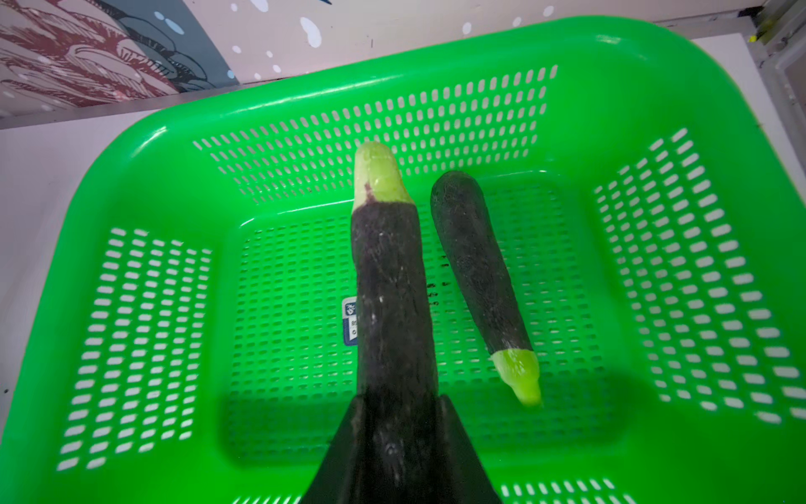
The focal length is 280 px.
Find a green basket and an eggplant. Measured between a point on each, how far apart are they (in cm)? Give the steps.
Green basket: at (186, 391), depth ≈ 20.8 cm
Eggplant: at (460, 214), depth ≈ 19.9 cm
Gap in the image plane ≈ 23.4 cm
Depth gap = 20.8 - 19.9 = 0.9 cm
Distance = sqrt(gap in the image plane^2 + depth gap^2) = sqrt(23.4^2 + 0.9^2) = 23.4 cm
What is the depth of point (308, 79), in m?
0.177
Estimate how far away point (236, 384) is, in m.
0.227
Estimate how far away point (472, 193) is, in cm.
20.4
